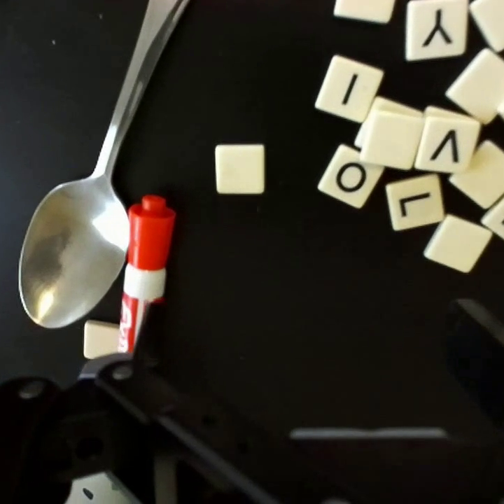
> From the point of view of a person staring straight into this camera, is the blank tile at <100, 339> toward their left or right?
right
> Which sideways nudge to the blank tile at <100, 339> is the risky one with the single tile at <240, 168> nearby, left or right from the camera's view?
right
